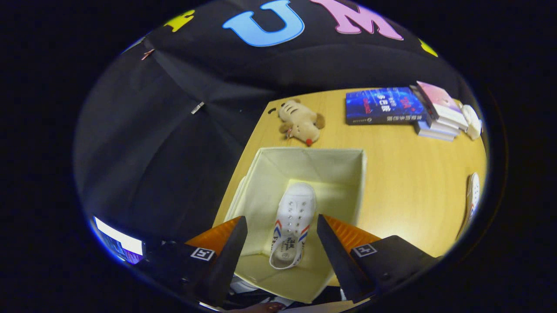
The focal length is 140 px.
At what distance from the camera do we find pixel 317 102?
1.869 ft

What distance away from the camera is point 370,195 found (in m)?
0.278

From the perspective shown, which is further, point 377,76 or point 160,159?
point 160,159

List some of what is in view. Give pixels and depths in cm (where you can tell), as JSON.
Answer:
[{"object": "table", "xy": [408, 183]}, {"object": "cream fabric storage box", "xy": [348, 191], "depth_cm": 30.8}, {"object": "brown plush toy", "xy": [300, 121], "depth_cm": 43.7}, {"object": "blue book", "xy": [383, 105], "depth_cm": 32.4}]

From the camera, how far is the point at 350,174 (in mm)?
249

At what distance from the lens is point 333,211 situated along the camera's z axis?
29.9 centimetres

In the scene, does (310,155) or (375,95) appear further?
(375,95)

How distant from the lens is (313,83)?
59.5 cm

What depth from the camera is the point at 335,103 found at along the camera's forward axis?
0.510 metres

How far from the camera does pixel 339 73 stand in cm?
49.1

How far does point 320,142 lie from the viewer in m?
0.437

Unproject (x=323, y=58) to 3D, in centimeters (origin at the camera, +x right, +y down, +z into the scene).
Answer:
(18.0, -51.8, 43.8)

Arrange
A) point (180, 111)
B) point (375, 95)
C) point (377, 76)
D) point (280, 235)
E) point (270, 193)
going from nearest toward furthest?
point (280, 235) < point (270, 193) < point (375, 95) < point (377, 76) < point (180, 111)

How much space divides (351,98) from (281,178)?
1.318 ft

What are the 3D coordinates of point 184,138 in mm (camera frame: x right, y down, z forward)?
(-585, -161, 707)

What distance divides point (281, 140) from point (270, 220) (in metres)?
0.334

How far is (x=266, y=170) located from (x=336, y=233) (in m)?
0.216

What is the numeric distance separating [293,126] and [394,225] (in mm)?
434
